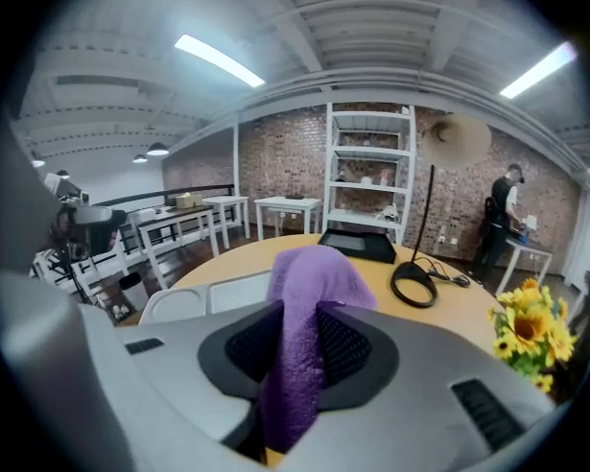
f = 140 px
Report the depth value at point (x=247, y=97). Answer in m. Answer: About 1.985 m.
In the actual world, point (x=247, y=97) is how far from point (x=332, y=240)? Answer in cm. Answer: About 313.7 cm.
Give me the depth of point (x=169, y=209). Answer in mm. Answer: About 1380 mm.
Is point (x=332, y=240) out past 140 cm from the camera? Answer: Nope.
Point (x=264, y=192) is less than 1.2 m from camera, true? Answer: Nope.
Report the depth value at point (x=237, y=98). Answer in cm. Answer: About 200.2 cm.
